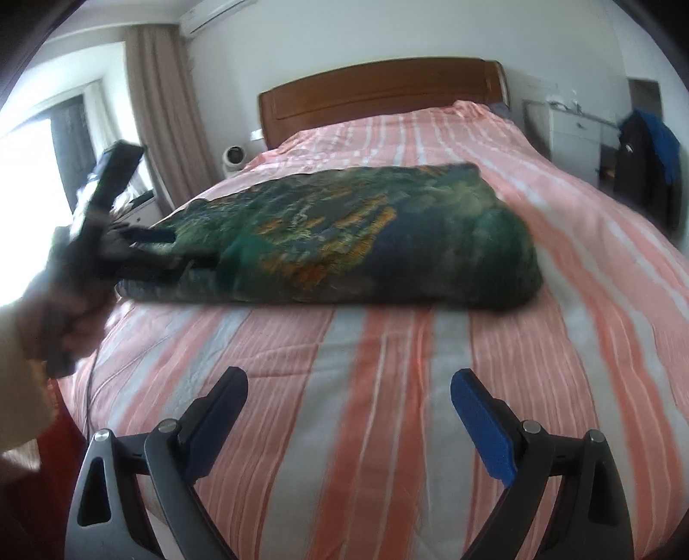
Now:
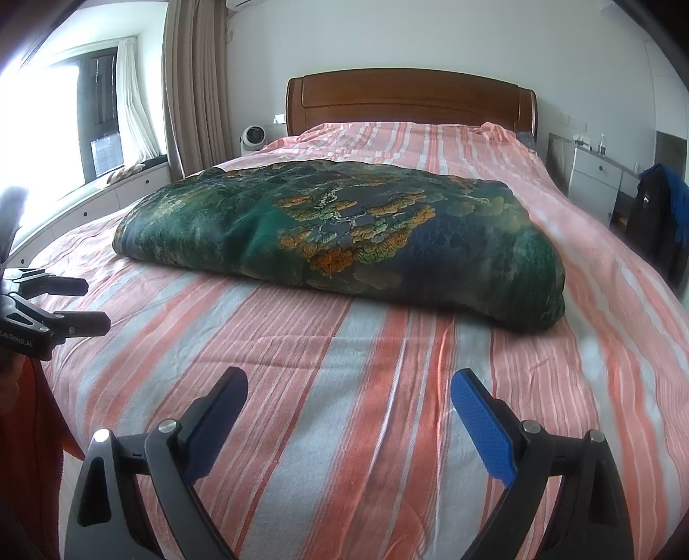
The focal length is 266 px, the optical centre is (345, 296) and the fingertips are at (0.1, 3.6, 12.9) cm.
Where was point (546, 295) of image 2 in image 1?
[515, 271]
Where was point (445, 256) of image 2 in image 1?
[407, 255]
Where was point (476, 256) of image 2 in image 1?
[437, 248]
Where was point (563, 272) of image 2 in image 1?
[531, 245]
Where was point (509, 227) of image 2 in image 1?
[469, 212]
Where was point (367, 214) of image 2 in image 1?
[333, 227]
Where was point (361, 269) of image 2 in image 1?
[335, 279]
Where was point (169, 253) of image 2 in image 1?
[169, 291]
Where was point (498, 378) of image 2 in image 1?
[479, 357]
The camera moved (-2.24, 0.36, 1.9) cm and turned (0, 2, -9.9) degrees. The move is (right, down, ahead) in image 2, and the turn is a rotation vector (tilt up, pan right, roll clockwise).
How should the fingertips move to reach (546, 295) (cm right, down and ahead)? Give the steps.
In image 1: (515, 271)
Lens distortion: too large to triangulate
Depth by eye ≈ 15.5 cm
Right of the camera ≈ 14.8 cm
Down from the camera ≈ -0.1 cm
From the fingertips = (right, down, depth) − fingertips = (14.8, -0.1, 15.5) − (0.1, 3.6, 12.9) = (14.7, -3.7, 2.6) cm
Would closing now pinch that exact spot? no
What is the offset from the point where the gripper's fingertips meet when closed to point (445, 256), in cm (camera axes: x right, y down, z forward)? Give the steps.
In image 1: (407, 255)
Lens distortion: too large to triangulate
Depth by eye ≈ 17.2 cm
Right of the camera ≈ 6.8 cm
Down from the camera ≈ -2.7 cm
From the fingertips = (right, down, depth) − fingertips = (6.8, -2.7, 17.2) − (0.1, 3.6, 12.9) = (6.7, -6.3, 4.3) cm
Would closing now pinch that exact spot? no
